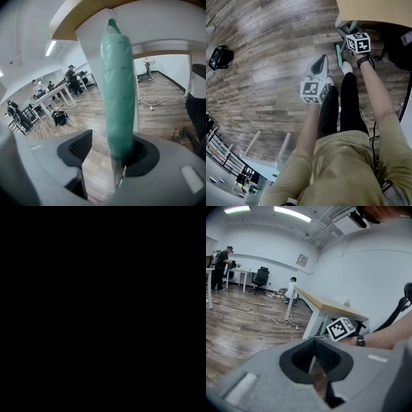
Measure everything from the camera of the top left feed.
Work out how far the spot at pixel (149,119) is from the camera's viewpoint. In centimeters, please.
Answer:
The spot at pixel (149,119) sits about 61.6 centimeters away.
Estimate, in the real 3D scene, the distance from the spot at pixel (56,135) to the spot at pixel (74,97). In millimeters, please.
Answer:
Best guess: 2350 millimeters.
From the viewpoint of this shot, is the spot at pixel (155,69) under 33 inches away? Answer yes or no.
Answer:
no
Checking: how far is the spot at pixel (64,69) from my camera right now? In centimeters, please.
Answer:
Roughly 410.0 centimeters from the viewpoint.
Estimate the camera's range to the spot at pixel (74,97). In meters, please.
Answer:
Its depth is about 3.104 meters.
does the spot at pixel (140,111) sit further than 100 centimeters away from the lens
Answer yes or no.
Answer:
no
